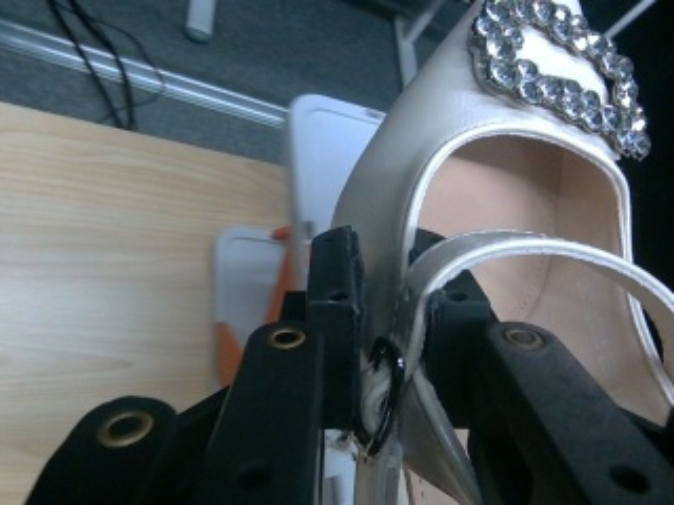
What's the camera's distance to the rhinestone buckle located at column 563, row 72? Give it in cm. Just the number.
14.2
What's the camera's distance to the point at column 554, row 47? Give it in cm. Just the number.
14.3
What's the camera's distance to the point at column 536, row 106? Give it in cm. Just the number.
13.1
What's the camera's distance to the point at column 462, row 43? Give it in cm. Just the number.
13.7
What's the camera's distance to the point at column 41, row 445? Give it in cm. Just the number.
27.0
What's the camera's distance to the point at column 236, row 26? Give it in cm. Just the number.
137.7
